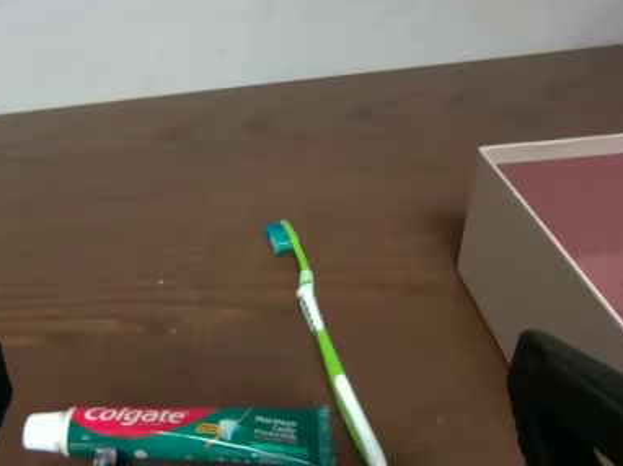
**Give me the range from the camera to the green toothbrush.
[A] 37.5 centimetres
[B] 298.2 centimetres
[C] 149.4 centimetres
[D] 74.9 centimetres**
A

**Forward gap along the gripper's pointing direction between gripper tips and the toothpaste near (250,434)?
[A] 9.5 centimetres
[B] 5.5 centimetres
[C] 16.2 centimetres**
A

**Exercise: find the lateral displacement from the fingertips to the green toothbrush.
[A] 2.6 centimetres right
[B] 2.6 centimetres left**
A

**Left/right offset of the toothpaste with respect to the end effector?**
0.3 centimetres right

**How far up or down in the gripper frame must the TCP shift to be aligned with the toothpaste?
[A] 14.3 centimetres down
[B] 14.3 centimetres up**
A

